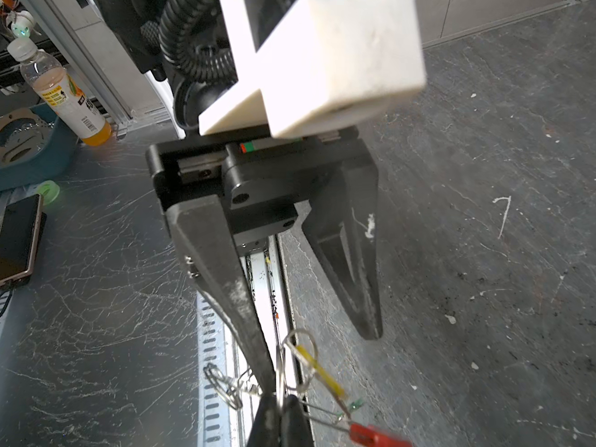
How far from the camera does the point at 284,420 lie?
7.5 centimetres

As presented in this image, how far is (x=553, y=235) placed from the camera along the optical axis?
41.6 cm

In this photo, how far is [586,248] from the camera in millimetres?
402

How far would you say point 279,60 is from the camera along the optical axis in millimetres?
69

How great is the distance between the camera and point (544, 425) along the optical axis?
32.1cm

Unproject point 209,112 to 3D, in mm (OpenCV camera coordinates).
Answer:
(-38, -43, 127)

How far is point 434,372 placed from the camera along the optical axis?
357mm

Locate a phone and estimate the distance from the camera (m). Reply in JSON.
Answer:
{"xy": [16, 238], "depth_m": 0.517}

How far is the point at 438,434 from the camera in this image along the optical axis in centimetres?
32.8

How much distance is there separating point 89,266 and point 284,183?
0.503 meters

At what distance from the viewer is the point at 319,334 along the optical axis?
39.4 centimetres

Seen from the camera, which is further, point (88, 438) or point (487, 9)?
point (487, 9)

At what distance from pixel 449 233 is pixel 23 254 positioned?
68.8cm

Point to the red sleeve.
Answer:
(378, 439)

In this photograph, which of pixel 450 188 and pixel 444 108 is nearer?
pixel 450 188

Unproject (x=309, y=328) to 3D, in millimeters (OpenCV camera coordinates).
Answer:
(13, 130, 401)

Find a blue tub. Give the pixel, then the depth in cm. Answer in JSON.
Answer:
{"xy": [16, 150], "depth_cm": 62.4}

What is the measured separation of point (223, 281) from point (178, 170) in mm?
52

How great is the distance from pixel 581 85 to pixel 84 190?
2.960 ft

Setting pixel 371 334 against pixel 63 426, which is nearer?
pixel 371 334
